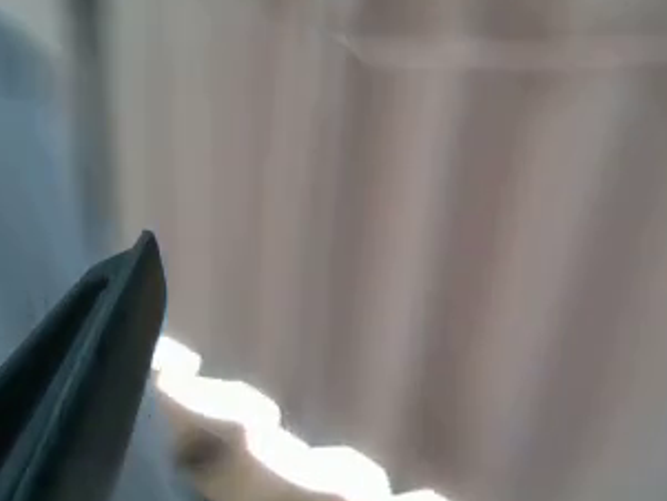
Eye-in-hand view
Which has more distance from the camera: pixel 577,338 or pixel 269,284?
Pixel 269,284 is the farther one.
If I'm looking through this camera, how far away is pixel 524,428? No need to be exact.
The depth is 98 centimeters.
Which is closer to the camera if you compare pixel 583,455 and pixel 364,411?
Going with pixel 583,455.
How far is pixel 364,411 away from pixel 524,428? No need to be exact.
Estimated: 26 centimeters.
